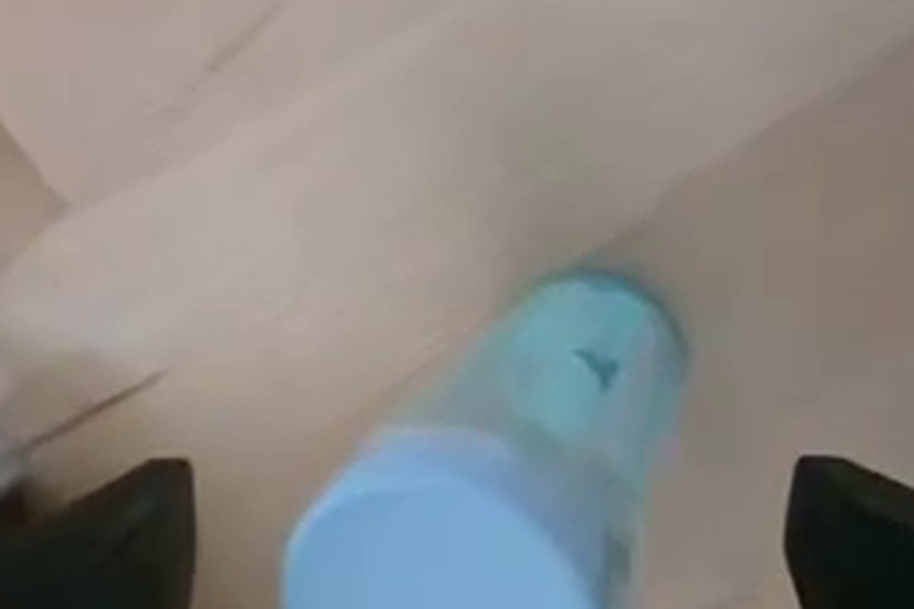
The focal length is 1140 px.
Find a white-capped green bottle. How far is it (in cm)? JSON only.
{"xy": [474, 554], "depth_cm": 8.1}
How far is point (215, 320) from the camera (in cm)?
16.0
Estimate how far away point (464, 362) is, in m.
0.116
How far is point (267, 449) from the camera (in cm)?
16.5
